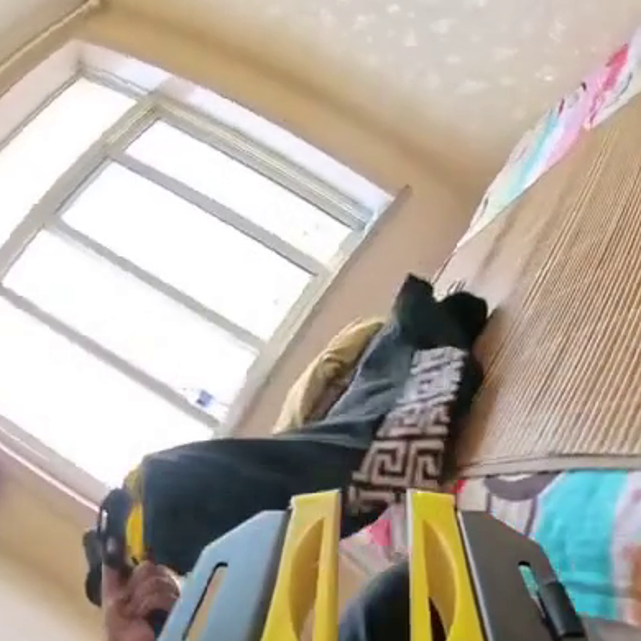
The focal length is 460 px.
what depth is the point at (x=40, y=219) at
2.0 metres

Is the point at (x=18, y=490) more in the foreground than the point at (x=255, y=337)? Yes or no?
yes

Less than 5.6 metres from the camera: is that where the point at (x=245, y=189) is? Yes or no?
yes

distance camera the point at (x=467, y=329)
0.6 metres

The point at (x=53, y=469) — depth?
1.6 metres

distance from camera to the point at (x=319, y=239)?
2.3 metres

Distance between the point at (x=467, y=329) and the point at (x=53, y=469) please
1.7 metres

